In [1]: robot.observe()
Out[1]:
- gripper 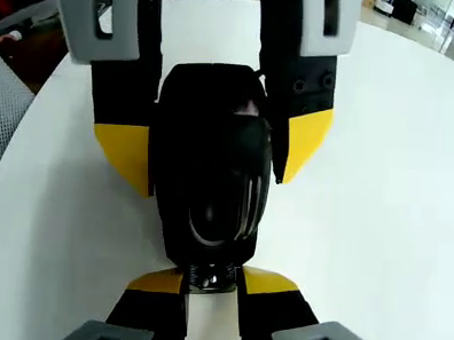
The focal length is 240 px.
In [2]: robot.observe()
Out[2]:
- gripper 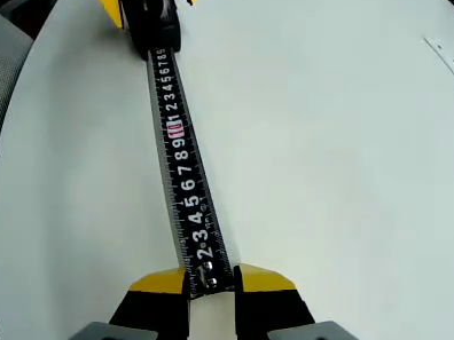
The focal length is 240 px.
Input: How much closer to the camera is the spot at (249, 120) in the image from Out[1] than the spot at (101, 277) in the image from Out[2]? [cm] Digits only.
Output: 3.8
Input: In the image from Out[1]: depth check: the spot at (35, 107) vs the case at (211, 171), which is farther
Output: spot at (35, 107)
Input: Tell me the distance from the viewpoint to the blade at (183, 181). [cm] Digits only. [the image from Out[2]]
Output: 13.7
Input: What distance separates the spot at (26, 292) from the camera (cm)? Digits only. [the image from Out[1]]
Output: 10.2
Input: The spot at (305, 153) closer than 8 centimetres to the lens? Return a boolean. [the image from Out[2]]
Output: False
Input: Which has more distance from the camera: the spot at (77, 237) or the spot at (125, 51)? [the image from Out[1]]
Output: spot at (77, 237)
